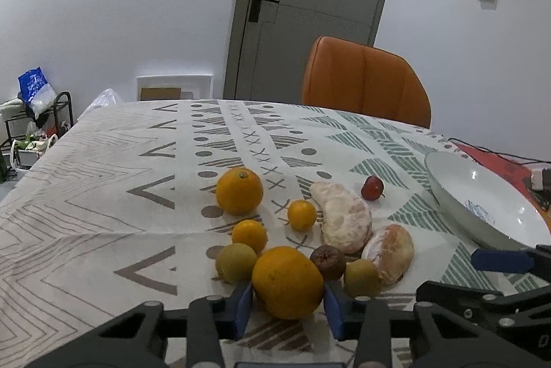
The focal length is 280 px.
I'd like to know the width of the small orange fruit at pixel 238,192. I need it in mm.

The small orange fruit at pixel 238,192 has a width of 38 mm.

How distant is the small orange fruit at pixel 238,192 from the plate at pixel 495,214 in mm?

As the crow flies, the plate at pixel 495,214 to the small orange fruit at pixel 238,192 is 343 mm.

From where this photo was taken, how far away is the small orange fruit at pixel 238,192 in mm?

In this image, the depth of the small orange fruit at pixel 238,192 is roughly 216 mm.

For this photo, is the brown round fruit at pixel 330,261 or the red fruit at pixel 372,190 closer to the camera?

Of the brown round fruit at pixel 330,261 and the red fruit at pixel 372,190, the one in front from the camera's view is the brown round fruit.

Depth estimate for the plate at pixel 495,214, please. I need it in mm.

The plate at pixel 495,214 is at a depth of 320 mm.

